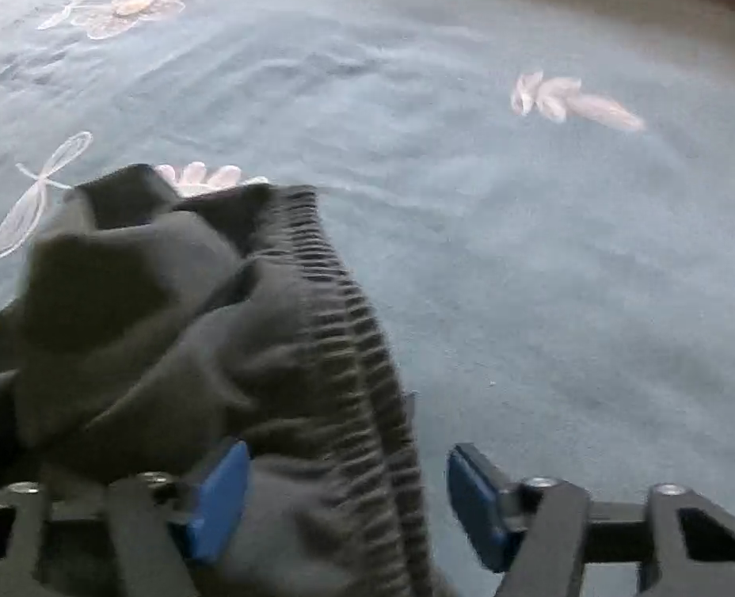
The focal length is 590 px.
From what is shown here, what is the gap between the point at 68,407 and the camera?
0.157 meters

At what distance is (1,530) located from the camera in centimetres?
7.4

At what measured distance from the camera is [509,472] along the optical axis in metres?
0.232

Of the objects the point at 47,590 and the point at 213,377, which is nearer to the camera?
the point at 47,590

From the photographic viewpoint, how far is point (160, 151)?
1.333 ft

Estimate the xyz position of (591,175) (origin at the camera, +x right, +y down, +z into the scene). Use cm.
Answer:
(14.7, -8.1, 36.2)

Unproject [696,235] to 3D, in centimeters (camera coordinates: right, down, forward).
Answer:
(20.2, -4.0, 32.1)

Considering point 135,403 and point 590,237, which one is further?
point 590,237

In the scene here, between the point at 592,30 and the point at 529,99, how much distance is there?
0.186 m

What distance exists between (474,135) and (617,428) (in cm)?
23.4

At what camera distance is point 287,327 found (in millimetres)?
174

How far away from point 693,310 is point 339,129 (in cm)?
26.7

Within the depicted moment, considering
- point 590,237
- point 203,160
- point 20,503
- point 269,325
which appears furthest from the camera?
point 203,160

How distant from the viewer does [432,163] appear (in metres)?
0.377

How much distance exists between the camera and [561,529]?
79mm

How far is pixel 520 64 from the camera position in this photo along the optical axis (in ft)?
1.548

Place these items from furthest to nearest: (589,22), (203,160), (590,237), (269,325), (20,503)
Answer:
1. (589,22)
2. (203,160)
3. (590,237)
4. (269,325)
5. (20,503)

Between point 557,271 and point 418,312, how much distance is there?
0.080m

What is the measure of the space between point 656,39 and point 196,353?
0.580 metres

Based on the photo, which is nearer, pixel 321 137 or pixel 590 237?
pixel 590 237

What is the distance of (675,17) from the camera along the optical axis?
1.870 ft

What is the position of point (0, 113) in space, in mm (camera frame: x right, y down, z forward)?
(-361, -186, 482)

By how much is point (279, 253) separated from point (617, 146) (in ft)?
0.971
